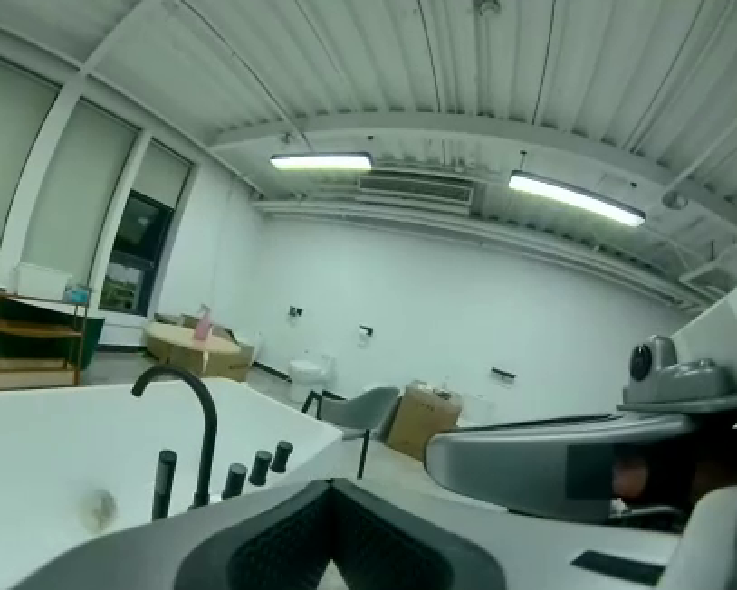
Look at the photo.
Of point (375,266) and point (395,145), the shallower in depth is point (395,145).
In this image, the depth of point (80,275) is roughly 1.87 m.
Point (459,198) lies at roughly 2.77 m from the camera.
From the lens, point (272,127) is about 2.53 m away.
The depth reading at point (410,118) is 2.10 m.
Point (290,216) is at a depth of 4.08 m.
